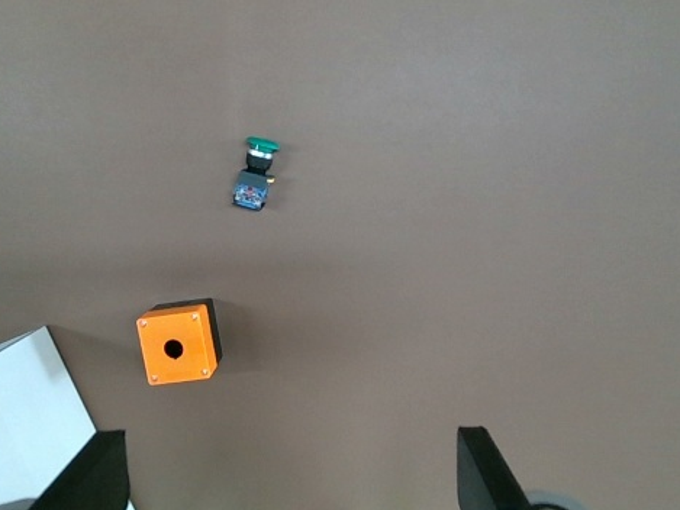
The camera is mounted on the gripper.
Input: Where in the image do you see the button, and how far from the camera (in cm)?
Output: (254, 174), 62.6 centimetres
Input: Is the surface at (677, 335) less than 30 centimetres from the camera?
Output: No.
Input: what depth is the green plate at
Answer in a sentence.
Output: I don't see any green plate in this image.
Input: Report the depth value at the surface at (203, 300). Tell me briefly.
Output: 67.8 centimetres, roughly.
